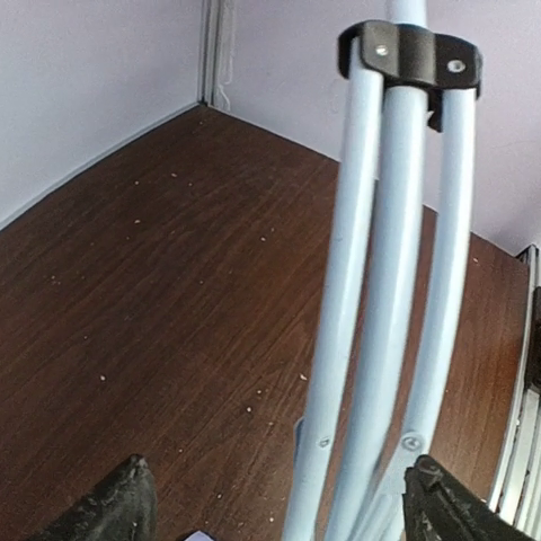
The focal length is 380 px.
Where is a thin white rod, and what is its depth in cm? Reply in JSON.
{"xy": [357, 174], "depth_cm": 13.5}
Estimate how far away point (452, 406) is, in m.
0.385
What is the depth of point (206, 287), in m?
0.438
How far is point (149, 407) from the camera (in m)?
0.341
